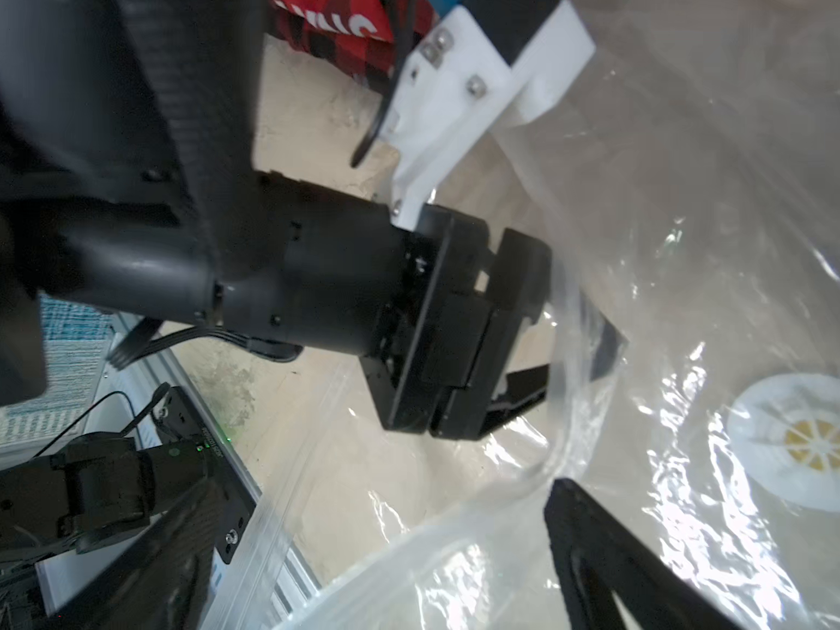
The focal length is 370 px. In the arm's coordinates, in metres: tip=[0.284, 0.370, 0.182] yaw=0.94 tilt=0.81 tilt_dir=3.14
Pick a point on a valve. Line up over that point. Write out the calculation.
Valve: at (818, 441)
Going straight down, the gripper lands at: (523, 424)
Offset right in the picture ≈ 0.129 m
Offset up in the picture ≈ 0.004 m
Picture right, in the arm's axes = (cos(yaw), sin(yaw)) = (cos(0.94), sin(0.94)) = (0.590, 0.808)
Picture up, in the arm's axes = (-sin(yaw), cos(yaw)) = (-0.808, 0.590)
Move = offset right × picture right + offset up × picture up = 0.129 × (0.590, 0.808) + 0.004 × (-0.808, 0.590) = (0.073, 0.107) m
New position = tip + move = (0.284, 0.370) + (0.073, 0.107) = (0.357, 0.477) m
Distance to move = √(0.073² + 0.107²) = 0.130 m
Lined up to begin with (within 0.02 m)? 0.130 ≥ 0.02, so no
